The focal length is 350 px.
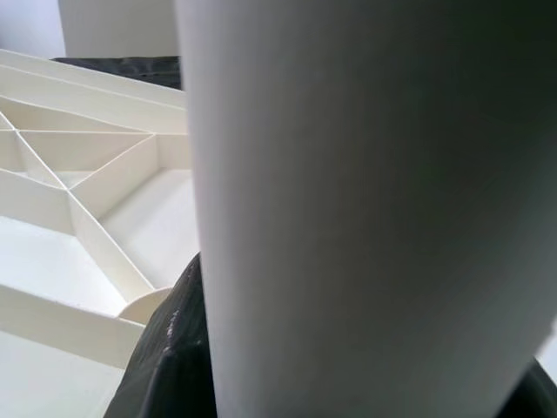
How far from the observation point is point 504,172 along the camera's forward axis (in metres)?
0.046

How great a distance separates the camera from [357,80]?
0.141 ft

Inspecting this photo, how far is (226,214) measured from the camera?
0.187 feet

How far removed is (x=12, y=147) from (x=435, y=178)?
1.118ft

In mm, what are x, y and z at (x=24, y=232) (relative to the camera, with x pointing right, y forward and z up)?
(-185, 252, -19)

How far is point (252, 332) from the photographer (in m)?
0.060

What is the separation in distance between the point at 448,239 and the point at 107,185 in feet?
0.908

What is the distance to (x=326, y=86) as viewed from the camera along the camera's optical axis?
0.044 metres

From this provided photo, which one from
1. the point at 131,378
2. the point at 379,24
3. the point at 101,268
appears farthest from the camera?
the point at 101,268

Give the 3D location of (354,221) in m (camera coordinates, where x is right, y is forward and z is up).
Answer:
(0.011, 0.049, -0.002)

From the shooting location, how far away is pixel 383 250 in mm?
50

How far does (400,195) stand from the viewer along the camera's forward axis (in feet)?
0.154

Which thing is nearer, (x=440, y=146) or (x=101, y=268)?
(x=440, y=146)

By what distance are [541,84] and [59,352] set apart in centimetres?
22.5

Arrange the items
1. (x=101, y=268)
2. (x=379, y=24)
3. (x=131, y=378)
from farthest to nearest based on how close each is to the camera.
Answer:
(x=101, y=268)
(x=131, y=378)
(x=379, y=24)

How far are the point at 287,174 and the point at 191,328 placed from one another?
3.5cm

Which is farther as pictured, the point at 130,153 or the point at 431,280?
the point at 130,153

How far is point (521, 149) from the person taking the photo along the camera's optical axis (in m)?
0.045

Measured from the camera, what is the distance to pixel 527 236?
51 millimetres

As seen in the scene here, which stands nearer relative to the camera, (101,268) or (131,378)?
(131,378)

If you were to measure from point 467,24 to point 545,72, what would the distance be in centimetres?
1.1

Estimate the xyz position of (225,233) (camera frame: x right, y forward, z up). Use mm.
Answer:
(-9, 59, -5)

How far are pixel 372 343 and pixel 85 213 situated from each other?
22.4cm
